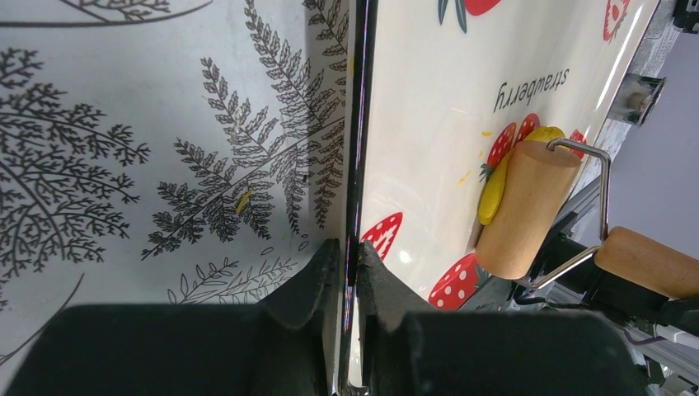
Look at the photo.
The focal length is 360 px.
Estimate how far from the lens the spot at pixel (637,248) is. Give it in inches.
=> 9.1 in.
What distance separates the spot at pixel (330,143) from the camera? Give it in inches.
=> 4.9 in.
How far is the spot at pixel (259,205) from where the picture was taken? Give it in inches.
=> 4.5 in.
What distance is the spot at pixel (572,365) from the camera at? Give it in inches.
=> 1.2 in.
